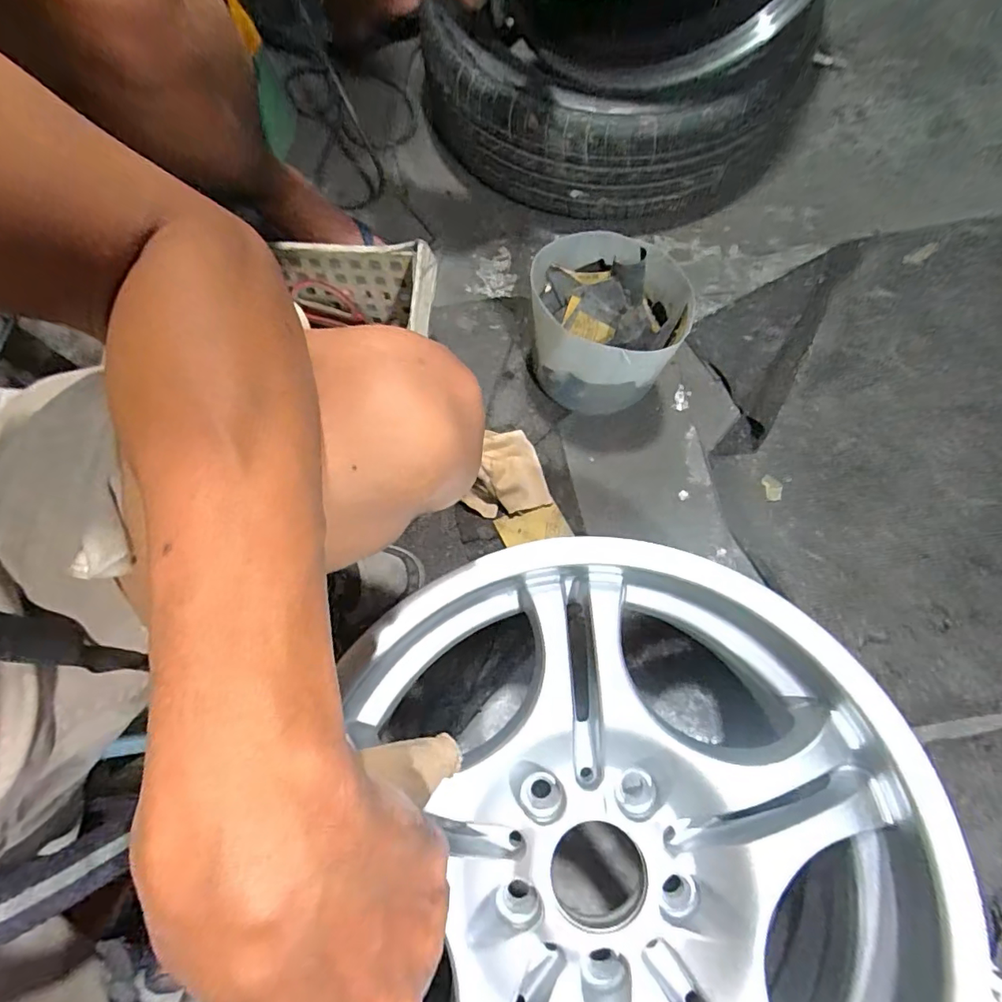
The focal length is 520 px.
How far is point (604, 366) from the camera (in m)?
0.520
